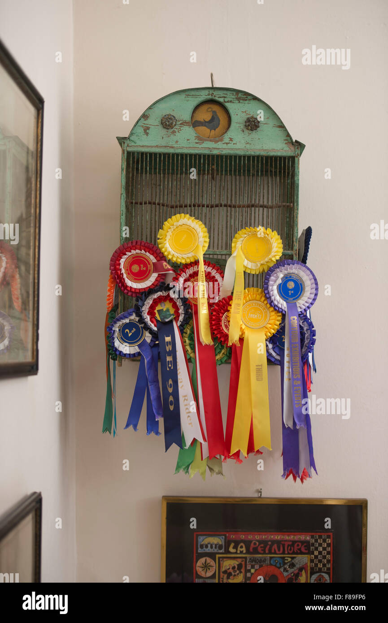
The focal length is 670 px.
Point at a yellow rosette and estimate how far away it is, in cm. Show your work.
Position in the image: (254, 371)
Opposite edges: (245, 455), (258, 287)
Apparent span = √((258 − 245)² + (455 − 287)²) = 169 px
Real span ≈ 31.0 cm
Depth = focal length × real span ÷ apparent span = 670 × 31.0 ÷ 169 = 122.9 cm
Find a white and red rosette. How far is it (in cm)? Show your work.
Position in the image: (138, 266)
Opposite edges: (110, 268), (169, 265)
Apparent span = √((169 − 110)² + (268 − 265)²) = 59 px
Real span ≈ 10.9 cm
Depth = focal length × real span ÷ apparent span = 670 × 10.9 ÷ 59 = 123.8 cm
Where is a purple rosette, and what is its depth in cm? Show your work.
Position in the image: (296, 284)
Opposite edges: (265, 276), (317, 295)
Apparent span = √((317 − 265)² + (295 − 276)²) = 55 px
Real span ≈ 10.2 cm
Depth = focal length × real span ÷ apparent span = 670 × 10.2 ÷ 55 = 124.3 cm
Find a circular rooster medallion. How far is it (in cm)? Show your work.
Position in the image: (210, 119)
Opposite edges: (193, 113), (229, 126)
Apparent span = √((229 − 193)² + (126 − 113)²) = 38 px
Real span ≈ 7.3 cm
Depth = focal length × real span ÷ apparent span = 670 × 7.3 ÷ 38 = 128.7 cm
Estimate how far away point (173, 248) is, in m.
1.246
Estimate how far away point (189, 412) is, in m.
1.245
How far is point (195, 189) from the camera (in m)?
1.346
